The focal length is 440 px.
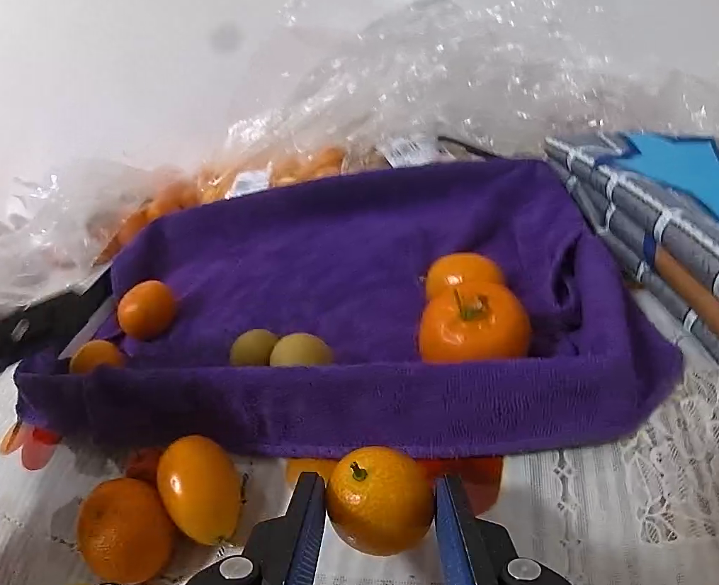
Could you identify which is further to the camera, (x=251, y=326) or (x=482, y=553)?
(x=251, y=326)

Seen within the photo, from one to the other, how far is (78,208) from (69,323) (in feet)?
0.824

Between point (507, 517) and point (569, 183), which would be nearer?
point (507, 517)

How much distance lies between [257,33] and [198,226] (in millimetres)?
246

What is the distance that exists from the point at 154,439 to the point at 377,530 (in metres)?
0.127

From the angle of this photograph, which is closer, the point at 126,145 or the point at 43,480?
the point at 43,480

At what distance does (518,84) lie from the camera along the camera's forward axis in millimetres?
367

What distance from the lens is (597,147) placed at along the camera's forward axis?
0.781ft

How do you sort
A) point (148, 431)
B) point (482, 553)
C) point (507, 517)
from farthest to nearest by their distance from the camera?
point (148, 431), point (507, 517), point (482, 553)

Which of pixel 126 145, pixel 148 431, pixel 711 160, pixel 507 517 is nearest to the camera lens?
pixel 507 517

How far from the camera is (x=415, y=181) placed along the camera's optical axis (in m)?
0.307

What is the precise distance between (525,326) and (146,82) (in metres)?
0.540

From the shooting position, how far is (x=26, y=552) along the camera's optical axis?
144 millimetres

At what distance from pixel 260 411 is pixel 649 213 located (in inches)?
7.73

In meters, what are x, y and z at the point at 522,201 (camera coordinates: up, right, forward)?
(0.061, 0.102, 0.261)

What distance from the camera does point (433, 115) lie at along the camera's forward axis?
14.64 inches

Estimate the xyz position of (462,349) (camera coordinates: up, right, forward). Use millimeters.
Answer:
(-19, 35, 146)

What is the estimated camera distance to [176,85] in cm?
46.4

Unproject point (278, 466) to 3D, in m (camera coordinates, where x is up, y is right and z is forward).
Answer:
(-0.068, -0.033, 0.162)

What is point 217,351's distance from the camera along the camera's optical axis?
228mm

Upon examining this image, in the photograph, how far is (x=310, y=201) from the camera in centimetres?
33.2

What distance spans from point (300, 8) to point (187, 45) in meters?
0.143

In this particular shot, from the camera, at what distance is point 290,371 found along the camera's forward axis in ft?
0.496
